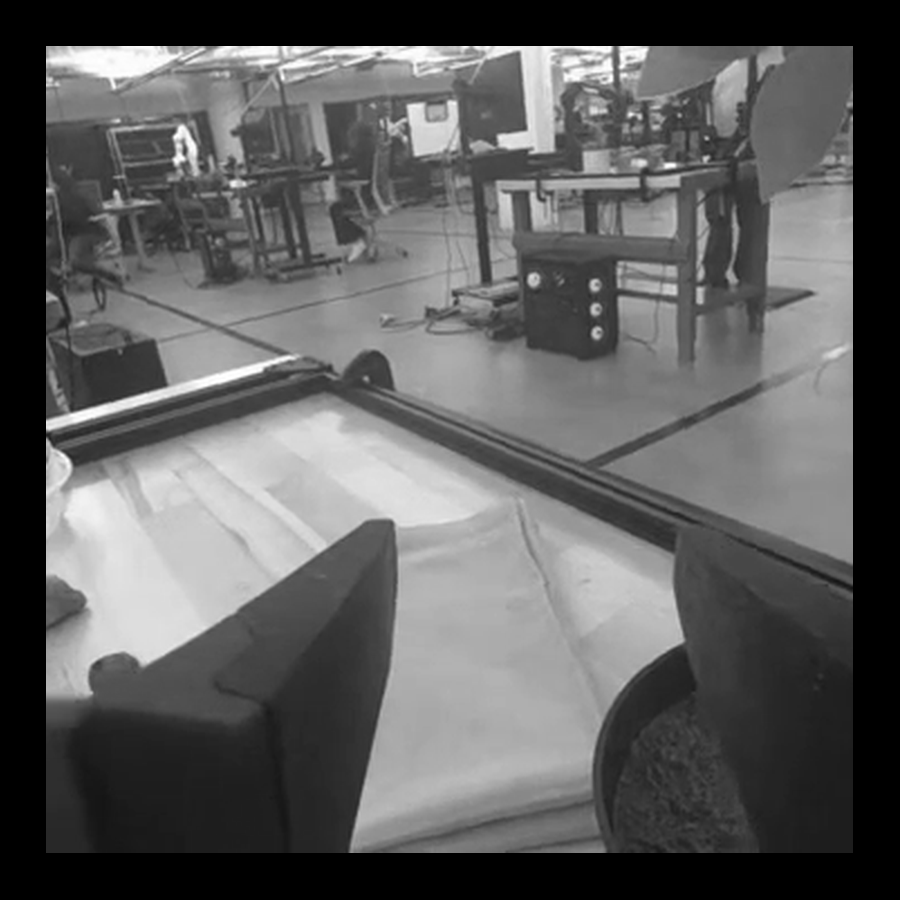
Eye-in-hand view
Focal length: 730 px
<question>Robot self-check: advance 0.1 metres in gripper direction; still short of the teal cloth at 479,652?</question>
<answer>yes</answer>
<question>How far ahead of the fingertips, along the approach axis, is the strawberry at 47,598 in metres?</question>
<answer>0.288 metres along the approach axis.</answer>
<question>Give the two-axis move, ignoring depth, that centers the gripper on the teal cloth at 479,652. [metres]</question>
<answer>Move 0.006 metres to the left and 0.165 metres down.</answer>
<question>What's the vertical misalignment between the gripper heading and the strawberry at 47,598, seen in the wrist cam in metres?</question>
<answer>I'd say 0.187 metres down.</answer>
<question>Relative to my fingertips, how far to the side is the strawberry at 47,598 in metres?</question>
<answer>Roughly 0.271 metres to the left.</answer>
